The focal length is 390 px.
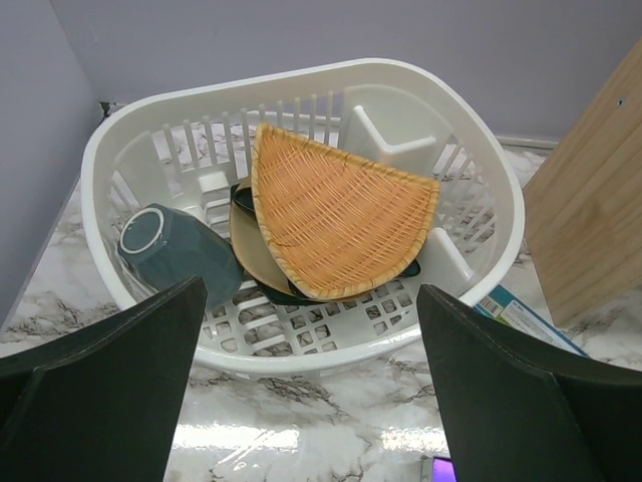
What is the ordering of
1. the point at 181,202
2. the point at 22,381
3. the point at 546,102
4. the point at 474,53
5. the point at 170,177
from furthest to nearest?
the point at 546,102, the point at 474,53, the point at 181,202, the point at 170,177, the point at 22,381

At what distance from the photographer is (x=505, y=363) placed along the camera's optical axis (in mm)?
79

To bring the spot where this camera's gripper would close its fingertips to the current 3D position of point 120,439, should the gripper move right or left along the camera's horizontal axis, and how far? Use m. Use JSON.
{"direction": "left", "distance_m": 0.041}

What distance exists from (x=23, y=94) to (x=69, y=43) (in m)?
0.14

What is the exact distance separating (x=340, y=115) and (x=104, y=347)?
47.7 cm

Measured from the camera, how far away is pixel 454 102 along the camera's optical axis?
45.1 centimetres

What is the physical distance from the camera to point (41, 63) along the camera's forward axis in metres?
0.51

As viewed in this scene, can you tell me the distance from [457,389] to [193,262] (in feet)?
0.99

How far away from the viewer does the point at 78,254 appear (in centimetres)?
48.3

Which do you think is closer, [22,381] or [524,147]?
[22,381]

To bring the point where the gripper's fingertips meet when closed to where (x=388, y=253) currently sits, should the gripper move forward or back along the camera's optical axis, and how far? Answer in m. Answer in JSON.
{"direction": "forward", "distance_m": 0.278}

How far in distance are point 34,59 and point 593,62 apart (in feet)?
2.51

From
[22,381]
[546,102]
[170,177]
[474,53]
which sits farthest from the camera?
[546,102]

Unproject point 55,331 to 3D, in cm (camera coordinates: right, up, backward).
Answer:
(-29.7, -9.5, -43.1)

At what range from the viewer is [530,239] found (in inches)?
21.46

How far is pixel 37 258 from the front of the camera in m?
0.49

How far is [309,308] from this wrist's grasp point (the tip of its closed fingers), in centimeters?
32.2

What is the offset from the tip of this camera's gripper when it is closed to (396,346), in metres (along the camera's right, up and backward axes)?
(0.060, -0.056, -0.141)

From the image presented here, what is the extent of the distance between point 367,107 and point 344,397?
356 mm

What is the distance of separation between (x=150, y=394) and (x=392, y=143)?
468 millimetres

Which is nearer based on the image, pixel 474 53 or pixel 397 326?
pixel 397 326

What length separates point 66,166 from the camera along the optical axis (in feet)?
1.87

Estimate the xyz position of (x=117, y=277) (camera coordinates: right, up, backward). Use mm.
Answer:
(-156, -24, -296)

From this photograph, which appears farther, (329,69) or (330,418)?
(329,69)

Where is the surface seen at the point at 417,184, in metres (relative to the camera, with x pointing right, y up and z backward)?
(0.114, 0.074, -0.474)

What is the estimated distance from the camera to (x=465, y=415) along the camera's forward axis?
0.330 ft

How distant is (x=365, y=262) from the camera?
416 millimetres
